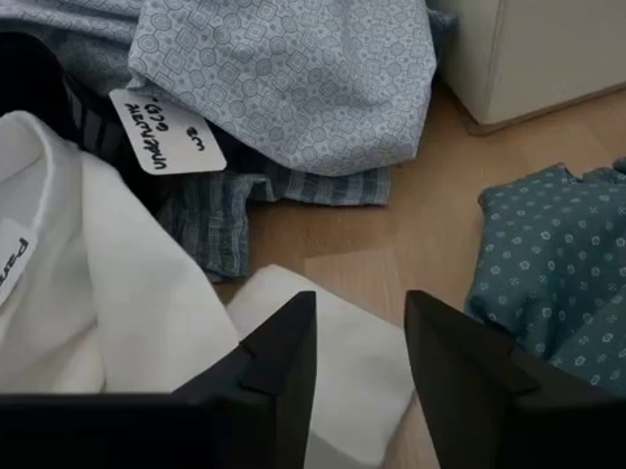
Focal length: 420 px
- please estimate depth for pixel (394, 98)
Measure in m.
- 0.192 m
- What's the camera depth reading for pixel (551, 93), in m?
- 0.249 m
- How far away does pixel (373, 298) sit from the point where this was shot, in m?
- 0.191 m
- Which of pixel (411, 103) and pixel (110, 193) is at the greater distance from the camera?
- pixel (411, 103)
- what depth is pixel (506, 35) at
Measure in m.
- 0.215 m
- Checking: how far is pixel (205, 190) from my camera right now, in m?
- 0.211 m
